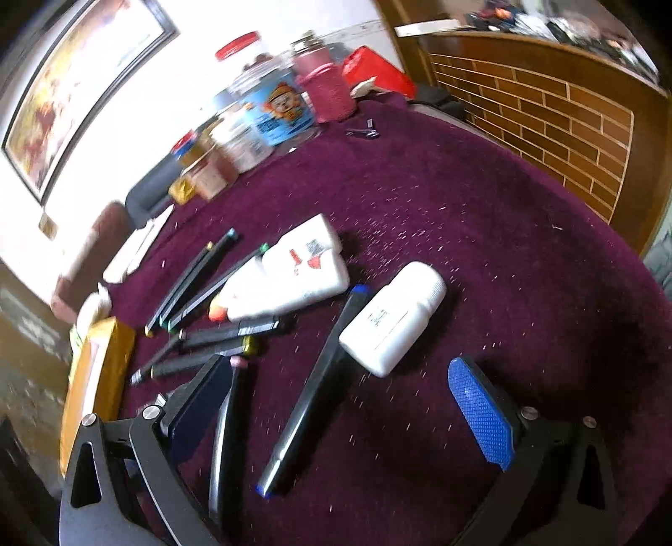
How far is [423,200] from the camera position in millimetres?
200

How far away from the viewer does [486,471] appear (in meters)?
0.083

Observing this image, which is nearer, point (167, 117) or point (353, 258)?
point (353, 258)

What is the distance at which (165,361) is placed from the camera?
20.4 centimetres

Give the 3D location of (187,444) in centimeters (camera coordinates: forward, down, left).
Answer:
(6.3, 5.3, 5.0)

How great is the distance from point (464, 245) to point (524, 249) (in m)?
0.043

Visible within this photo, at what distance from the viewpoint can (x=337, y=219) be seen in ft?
0.755

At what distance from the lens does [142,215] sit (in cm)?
130.6

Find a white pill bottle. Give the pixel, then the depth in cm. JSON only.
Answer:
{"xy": [393, 317], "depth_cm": 12.0}

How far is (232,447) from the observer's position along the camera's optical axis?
0.460 feet

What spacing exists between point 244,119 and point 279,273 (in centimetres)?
35.0

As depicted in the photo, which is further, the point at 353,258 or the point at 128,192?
the point at 128,192

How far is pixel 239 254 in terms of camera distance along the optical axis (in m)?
0.268

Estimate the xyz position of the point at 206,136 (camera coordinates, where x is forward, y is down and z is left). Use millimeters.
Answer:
(362, -265, 236)

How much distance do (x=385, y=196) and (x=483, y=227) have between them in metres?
0.097

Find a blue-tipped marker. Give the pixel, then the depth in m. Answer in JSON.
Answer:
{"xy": [311, 395], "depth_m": 0.133}

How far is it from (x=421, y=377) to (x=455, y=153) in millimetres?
178

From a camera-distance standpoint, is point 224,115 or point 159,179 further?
point 159,179

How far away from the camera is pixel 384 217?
0.679 feet
